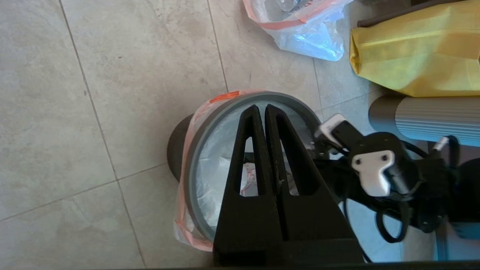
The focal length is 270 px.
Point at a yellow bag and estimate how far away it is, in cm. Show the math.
Location: (429, 53)
Endpoints: (427, 8), (431, 96)
Size in the image = √((431 - 427)² + (96 - 8)²) = 88 px
Real size ≈ 24.7 cm
Distance = focal length · real size / size in the image = 270 · 24.7 / 88 = 75.8 cm
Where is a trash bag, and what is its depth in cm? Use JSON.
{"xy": [302, 29], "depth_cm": 61.4}
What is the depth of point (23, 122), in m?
0.511
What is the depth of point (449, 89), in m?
0.720
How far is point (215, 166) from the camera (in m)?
0.393
